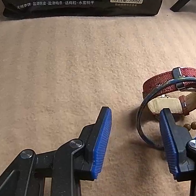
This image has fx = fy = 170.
Between the red woven watch strap at (153, 83) and pixel (98, 91), the object deeper in the scene is pixel (98, 91).
Comparing how far pixel (99, 186) and pixel (118, 68) are from the camera, the nearer is pixel (99, 186).
The range from the camera to pixel (27, 53) is 7 in.
Pixel (40, 41) sits 7 in from the camera.
distance from the red woven watch strap at (153, 83) to pixel (99, 186) is roughly 4 in
Pixel (81, 119) is at a depth of 6 in.
Measured from the camera, pixel (54, 131) is 5 in away.
